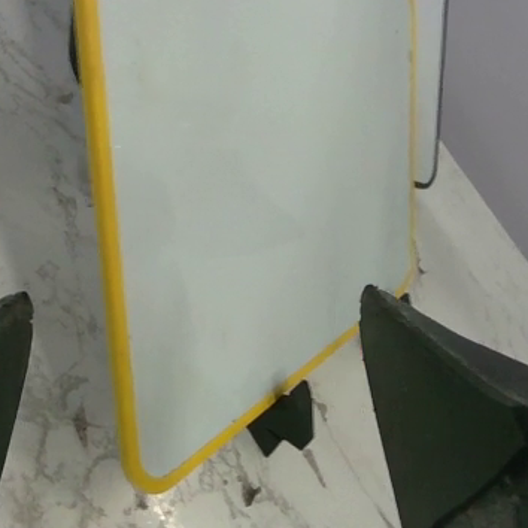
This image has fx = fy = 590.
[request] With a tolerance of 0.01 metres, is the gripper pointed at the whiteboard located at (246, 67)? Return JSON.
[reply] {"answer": false}
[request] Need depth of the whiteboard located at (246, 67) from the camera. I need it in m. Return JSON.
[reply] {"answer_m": 0.238}
